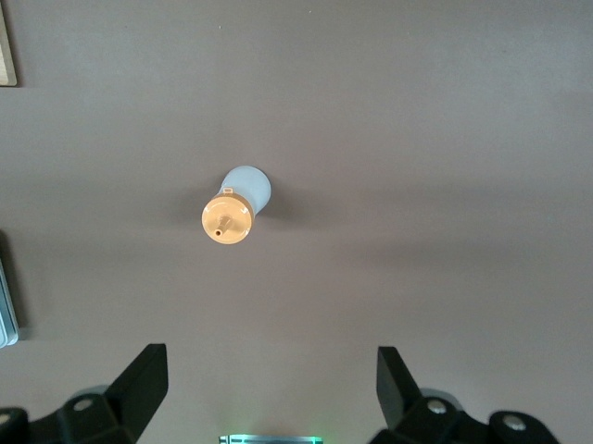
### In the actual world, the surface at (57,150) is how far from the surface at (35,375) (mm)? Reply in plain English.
The Euclidean distance from the surface at (57,150) to the surface at (35,375) measures 412 mm.

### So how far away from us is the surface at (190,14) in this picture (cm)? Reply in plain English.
The distance from the camera to the surface at (190,14) is 46.0 cm.

